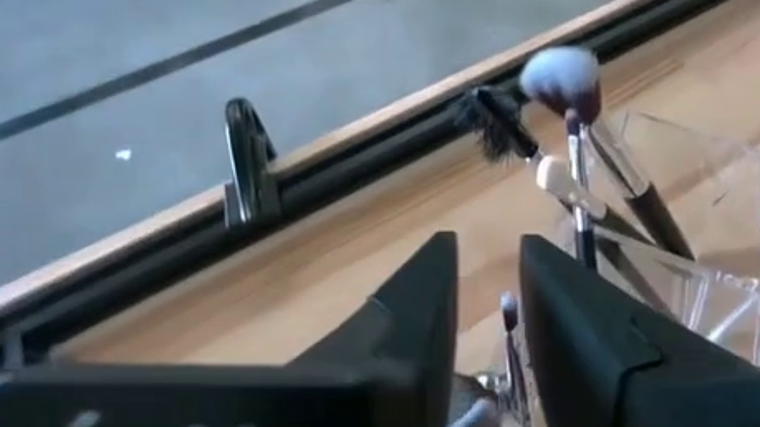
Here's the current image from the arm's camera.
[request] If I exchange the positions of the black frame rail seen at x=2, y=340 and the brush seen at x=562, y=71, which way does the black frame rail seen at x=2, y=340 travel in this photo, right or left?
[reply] right
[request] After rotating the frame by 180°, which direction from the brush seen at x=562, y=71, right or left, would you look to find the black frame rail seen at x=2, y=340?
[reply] right
